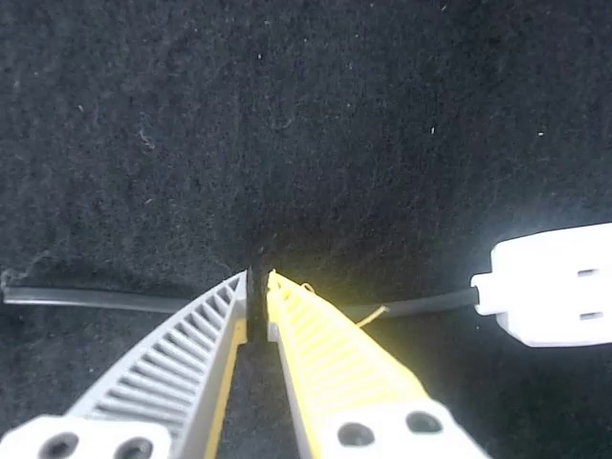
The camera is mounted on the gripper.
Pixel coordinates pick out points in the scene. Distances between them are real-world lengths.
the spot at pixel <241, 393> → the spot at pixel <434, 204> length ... 3.2 inches.
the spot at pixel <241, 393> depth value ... 5.1 inches.
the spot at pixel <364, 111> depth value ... 5.0 inches.
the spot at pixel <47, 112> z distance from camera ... 4.9 inches.
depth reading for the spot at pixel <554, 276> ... 4.6 inches.
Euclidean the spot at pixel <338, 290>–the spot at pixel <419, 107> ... 2.3 inches.
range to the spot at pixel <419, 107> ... 5.0 inches.
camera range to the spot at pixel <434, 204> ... 5.1 inches.
